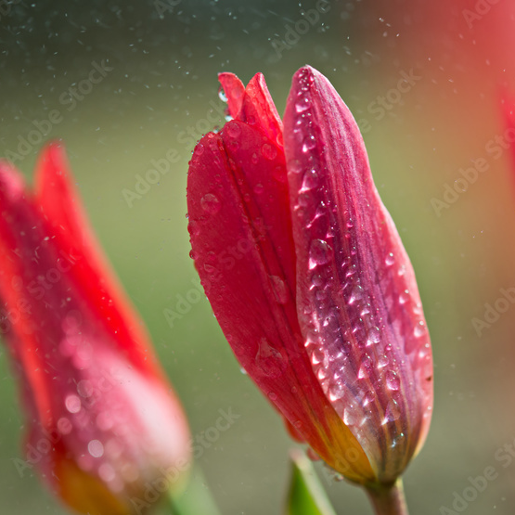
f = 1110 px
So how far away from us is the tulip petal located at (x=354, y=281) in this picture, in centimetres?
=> 13 cm.
